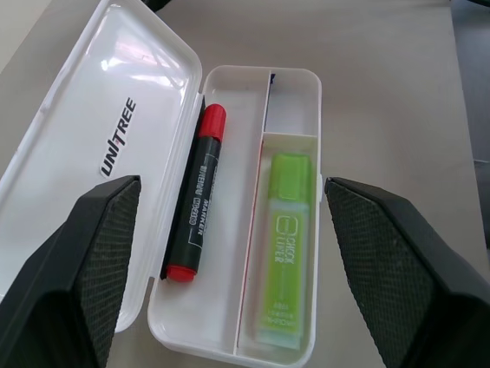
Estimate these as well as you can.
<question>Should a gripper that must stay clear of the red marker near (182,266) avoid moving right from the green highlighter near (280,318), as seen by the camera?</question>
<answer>no</answer>
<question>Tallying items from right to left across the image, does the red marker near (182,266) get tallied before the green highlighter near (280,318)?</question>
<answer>no</answer>
